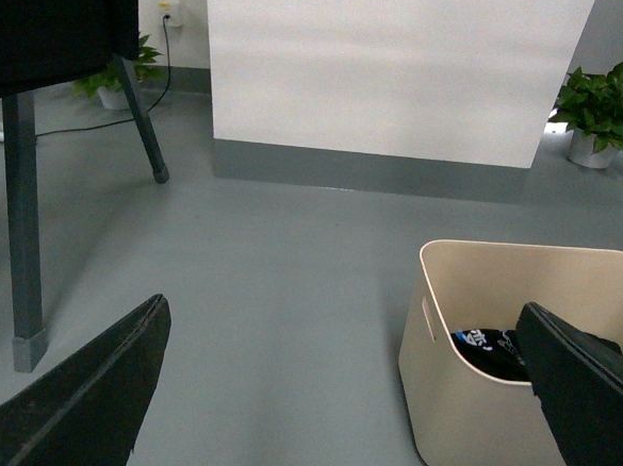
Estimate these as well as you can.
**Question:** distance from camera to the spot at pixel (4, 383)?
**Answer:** ~64 cm

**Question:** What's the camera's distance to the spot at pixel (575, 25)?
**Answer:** ~99 cm

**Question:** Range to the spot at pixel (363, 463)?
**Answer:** ~58 cm

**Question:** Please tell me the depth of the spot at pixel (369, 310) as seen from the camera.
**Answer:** ~84 cm

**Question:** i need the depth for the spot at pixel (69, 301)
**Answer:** ~80 cm

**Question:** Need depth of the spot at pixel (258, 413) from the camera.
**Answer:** ~64 cm

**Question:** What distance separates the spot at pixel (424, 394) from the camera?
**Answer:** ~58 cm

